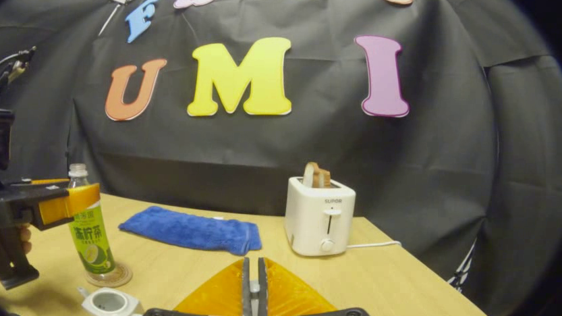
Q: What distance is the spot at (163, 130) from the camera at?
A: 724 mm
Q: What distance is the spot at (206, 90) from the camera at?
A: 707 mm
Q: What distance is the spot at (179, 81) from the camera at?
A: 722 mm
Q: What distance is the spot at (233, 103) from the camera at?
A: 692 mm
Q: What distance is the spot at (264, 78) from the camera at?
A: 673 mm
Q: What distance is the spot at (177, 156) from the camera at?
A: 716 mm
